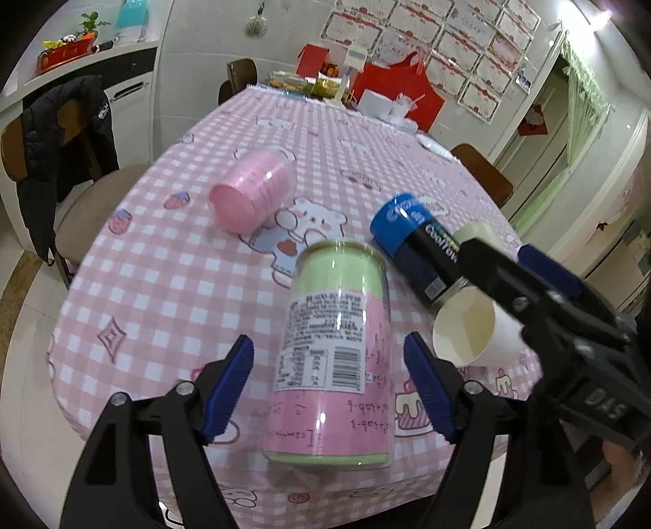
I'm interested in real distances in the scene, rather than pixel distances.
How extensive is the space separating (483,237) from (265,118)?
455 mm

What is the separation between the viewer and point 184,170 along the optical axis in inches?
9.96

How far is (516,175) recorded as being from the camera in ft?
5.768

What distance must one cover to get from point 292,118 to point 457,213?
0.413 m

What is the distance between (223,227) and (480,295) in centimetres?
24.0

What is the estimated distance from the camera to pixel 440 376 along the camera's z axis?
7.8 cm

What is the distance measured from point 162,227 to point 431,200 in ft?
1.439

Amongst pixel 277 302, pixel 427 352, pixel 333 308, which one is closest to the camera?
pixel 427 352

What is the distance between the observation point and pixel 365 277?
14.6 cm

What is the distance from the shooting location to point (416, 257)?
0.231 m

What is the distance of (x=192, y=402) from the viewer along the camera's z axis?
0.210 ft

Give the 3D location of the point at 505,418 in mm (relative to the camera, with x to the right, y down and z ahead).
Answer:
(59, 48, 57)

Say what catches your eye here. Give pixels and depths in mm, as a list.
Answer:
- pink cup (252, 191): 189 mm

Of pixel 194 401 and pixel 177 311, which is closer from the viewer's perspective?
pixel 194 401

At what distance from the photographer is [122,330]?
0.422 feet

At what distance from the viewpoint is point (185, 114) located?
102.4 centimetres

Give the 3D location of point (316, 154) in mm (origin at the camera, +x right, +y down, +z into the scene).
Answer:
(-18, -197, 388)

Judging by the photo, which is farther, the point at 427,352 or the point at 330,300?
the point at 330,300
